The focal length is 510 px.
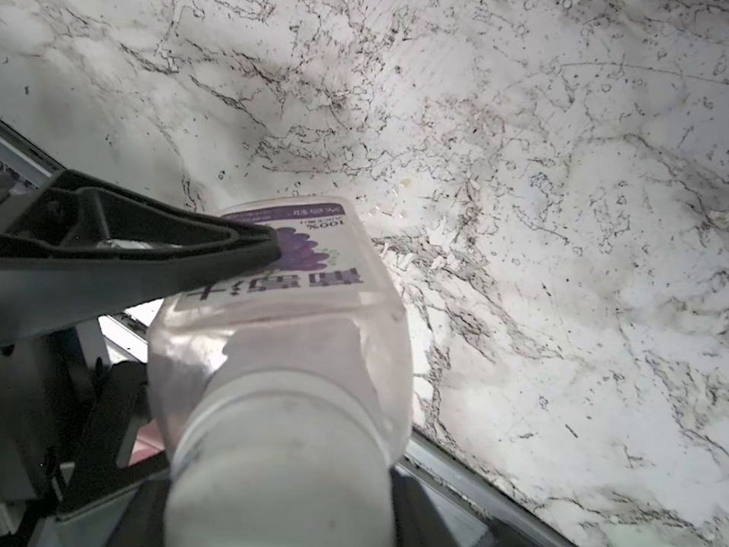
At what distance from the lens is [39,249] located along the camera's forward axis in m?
0.126

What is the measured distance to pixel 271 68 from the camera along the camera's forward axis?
10.43 inches

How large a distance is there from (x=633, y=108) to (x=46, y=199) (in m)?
0.298

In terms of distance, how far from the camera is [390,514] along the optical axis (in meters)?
0.085

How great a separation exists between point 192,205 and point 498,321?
19.4 centimetres

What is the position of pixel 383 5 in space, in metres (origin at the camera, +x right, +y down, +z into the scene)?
(0.009, -0.134, 0.265)

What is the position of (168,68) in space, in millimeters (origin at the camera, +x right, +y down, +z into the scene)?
(-107, -104, 256)

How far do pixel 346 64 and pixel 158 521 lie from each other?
0.781 ft

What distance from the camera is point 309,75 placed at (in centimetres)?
26.9

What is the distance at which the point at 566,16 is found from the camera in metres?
0.281

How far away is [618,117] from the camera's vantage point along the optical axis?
0.301 metres

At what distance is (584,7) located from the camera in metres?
0.281

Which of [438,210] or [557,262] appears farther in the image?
[557,262]

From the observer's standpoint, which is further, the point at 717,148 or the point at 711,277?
the point at 711,277

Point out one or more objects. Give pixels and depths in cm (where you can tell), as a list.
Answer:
- wide white plastic cap (284, 539): 7.9 cm
- short squarish pink-tinted clear bottle (290, 325)

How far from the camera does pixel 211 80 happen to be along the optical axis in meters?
0.262

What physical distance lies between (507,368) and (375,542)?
267 millimetres

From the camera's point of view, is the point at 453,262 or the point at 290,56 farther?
the point at 453,262
